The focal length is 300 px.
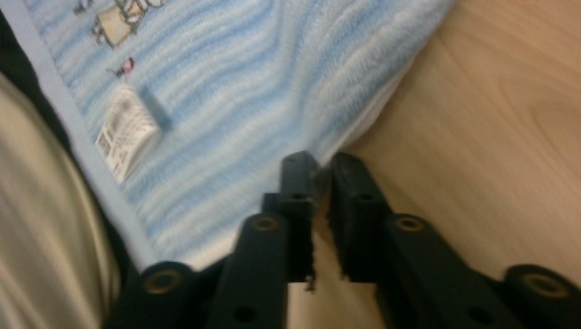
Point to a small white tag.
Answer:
(126, 129)

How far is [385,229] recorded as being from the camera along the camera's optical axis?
7.0cm

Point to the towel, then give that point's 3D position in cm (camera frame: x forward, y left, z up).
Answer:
(226, 103), at (12.6, 2.7, 2.6)

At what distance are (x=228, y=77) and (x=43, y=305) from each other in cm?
14.1

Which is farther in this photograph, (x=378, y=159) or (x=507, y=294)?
(x=378, y=159)

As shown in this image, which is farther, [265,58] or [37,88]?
[37,88]

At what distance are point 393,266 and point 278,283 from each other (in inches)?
1.03

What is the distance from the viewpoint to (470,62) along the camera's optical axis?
123 millimetres

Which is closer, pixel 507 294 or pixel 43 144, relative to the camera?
pixel 507 294

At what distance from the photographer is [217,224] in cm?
11.7

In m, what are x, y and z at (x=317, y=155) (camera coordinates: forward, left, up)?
(0.106, -0.010, 0.003)

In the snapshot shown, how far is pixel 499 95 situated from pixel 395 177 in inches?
2.08

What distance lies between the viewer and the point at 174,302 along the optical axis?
0.053m

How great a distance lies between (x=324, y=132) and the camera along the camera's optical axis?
0.104m

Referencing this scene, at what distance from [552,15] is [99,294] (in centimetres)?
24.7

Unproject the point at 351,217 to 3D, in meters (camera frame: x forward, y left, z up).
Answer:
(0.076, -0.016, -0.014)

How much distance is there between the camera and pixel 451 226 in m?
0.113

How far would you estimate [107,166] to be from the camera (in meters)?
0.140

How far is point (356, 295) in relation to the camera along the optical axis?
0.355 ft
